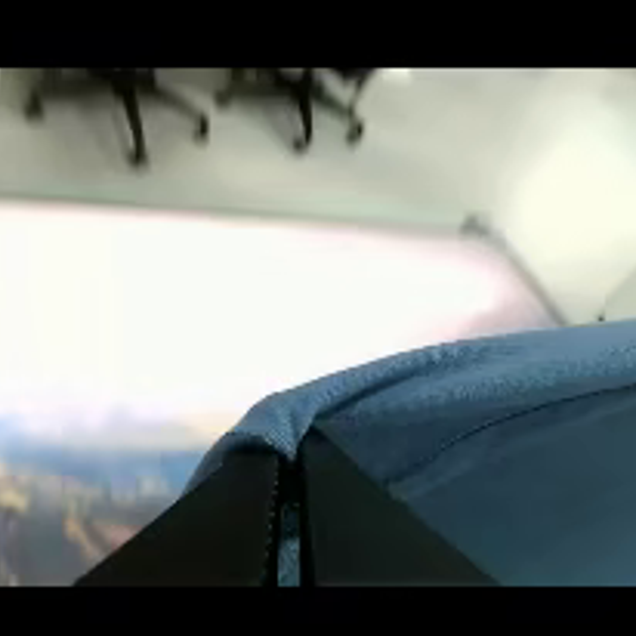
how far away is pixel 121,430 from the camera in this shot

Pixel 121,430 sits about 80.0 cm away.

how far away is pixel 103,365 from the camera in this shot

Pixel 103,365 sits about 85.2 cm away.

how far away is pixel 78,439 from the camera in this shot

Pixel 78,439 sits about 77.0 cm away.

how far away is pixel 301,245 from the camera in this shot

Pixel 301,245 sits about 117.7 cm away.

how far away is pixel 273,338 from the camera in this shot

Pixel 273,338 sits about 99.8 cm away.

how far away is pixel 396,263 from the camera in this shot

Pixel 396,263 sits about 124.4 cm away.

